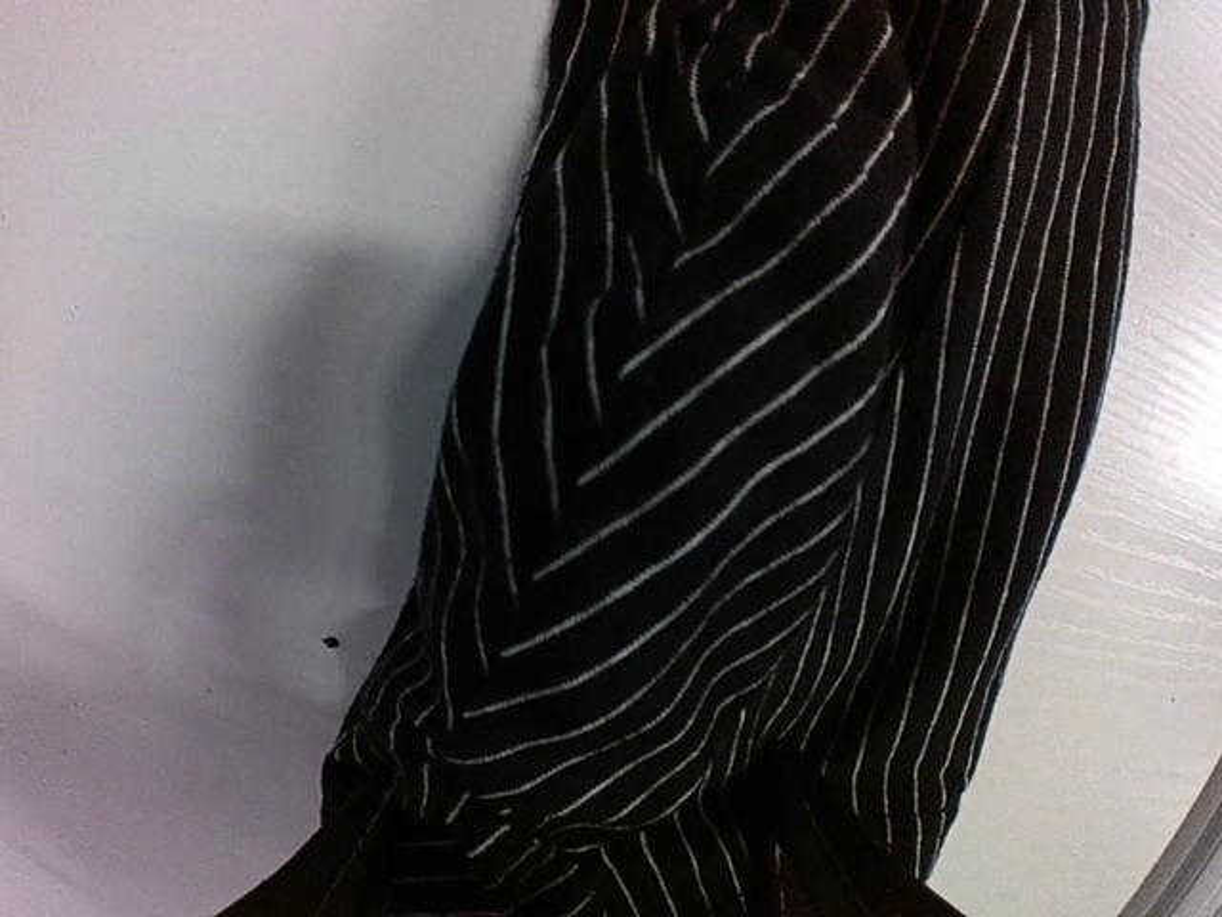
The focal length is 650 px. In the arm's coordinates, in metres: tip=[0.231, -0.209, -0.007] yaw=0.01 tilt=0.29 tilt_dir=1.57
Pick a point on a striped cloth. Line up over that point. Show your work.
Striped cloth: at (774, 405)
Spot straight below the gripper: (591, 783)
Offset right in the picture: about 0.019 m
Offset up in the picture: about 0.061 m
Picture right, in the arm's axes = (cos(yaw), sin(yaw)) = (cos(0.01), sin(0.01)) = (1.000, 0.010)
Picture up, in the arm's axes = (-sin(yaw), cos(yaw)) = (-0.010, 1.000)
Move = offset right * picture right + offset up * picture up = 0.019 * (1.000, 0.010) + 0.061 * (-0.010, 1.000) = (0.018, 0.061) m
Target = tip + move = (0.231, -0.209) + (0.018, 0.061) = (0.249, -0.148) m
Length of the move = sqrt(0.018^2 + 0.061^2) = 0.064 m
Lined up before the move (within 0.02 m)? 0.064 >= 0.02, so no
